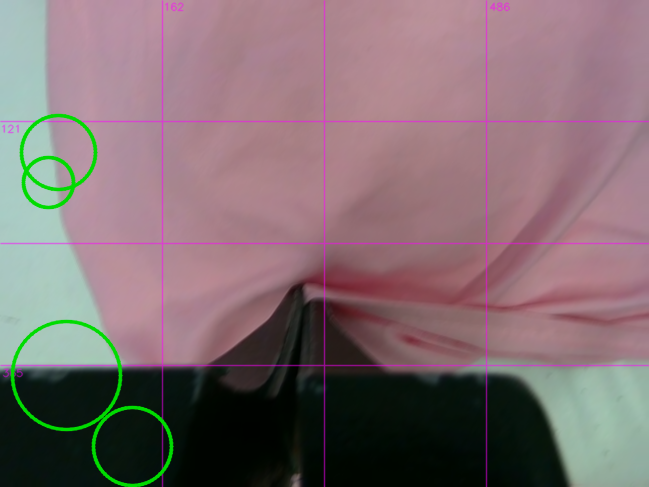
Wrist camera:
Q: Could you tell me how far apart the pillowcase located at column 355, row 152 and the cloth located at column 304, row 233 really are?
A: about 0.045 m
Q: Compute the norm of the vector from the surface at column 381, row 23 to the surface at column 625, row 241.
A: about 0.159 m
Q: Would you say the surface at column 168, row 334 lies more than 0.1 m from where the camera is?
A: yes
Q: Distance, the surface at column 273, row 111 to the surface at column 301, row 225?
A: about 0.057 m
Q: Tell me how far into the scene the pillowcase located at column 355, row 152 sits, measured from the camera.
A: about 0.187 m
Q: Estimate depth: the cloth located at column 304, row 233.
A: about 0.188 m
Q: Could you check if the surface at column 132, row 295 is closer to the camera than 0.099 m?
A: no
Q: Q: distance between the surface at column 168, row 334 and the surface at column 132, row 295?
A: about 0.030 m
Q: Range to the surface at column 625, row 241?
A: about 0.197 m
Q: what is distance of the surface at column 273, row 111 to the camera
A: about 0.193 m
